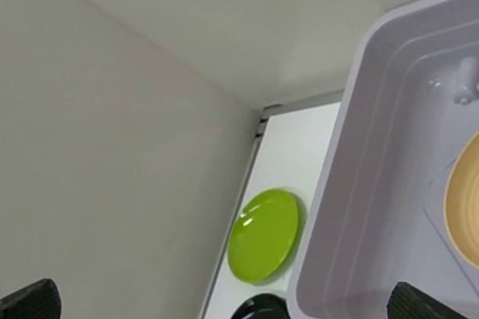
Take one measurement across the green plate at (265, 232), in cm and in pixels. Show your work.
Real size ≈ 15.1 cm
Edge pixels: (242, 280), (286, 190)
Size in pixels = √((286 − 242)² + (280 − 190)²) = 100 px
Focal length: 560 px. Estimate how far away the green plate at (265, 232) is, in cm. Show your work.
Depth = focal length × real size / size in pixels = 560 × 15.1 / 100 = 84.6 cm
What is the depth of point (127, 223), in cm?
89.6
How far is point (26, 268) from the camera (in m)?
0.801
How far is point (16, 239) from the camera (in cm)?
79.2
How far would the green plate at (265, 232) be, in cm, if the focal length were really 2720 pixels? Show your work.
Depth = focal length × real size / size in pixels = 2720 × 15.1 / 100 = 410.7 cm
